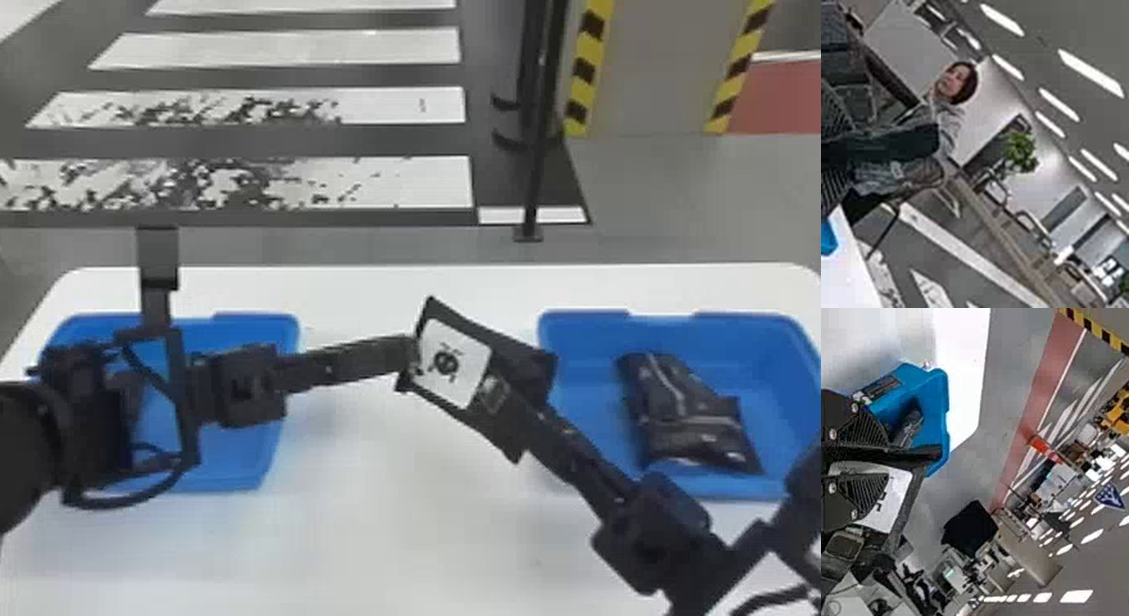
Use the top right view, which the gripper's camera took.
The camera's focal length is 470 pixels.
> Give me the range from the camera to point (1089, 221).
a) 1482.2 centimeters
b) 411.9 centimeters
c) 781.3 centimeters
c) 781.3 centimeters
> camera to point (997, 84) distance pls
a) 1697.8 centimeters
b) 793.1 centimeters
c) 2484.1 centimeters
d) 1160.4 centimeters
b) 793.1 centimeters
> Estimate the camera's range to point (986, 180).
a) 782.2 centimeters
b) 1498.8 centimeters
a) 782.2 centimeters
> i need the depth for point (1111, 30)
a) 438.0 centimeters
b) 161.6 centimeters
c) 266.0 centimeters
a) 438.0 centimeters
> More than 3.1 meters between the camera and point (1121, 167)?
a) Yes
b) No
a) Yes
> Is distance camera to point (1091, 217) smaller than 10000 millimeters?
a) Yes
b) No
a) Yes
